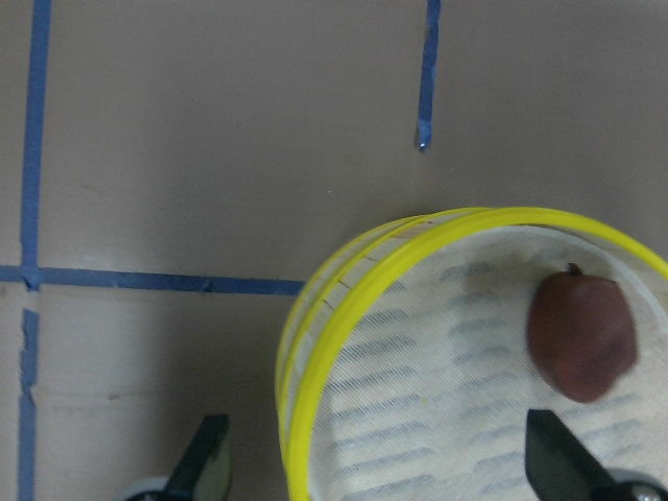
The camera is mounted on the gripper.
Q1. Estimate how far from the lens the surface at (x=67, y=119) is. No need to be exact.
A1. 0.30 m.

Q2. Ranking the surface at (x=205, y=474) and the surface at (x=26, y=73) by distance from the camera, which comes out farther?
A2. The surface at (x=26, y=73).

Q3. Pick the farther one: the surface at (x=286, y=382) or the surface at (x=316, y=364).
A3. The surface at (x=286, y=382).

Q4. What's the depth to the surface at (x=80, y=218)? No need to be exact.
A4. 0.30 m.

Q5. Checking: how far is the surface at (x=67, y=119) from the surface at (x=26, y=73)? No need to be exact.
A5. 0.04 m.

Q6. Is the surface at (x=431, y=58) at less than 0.8 m from the camera? Reply YES or NO.
A6. YES.

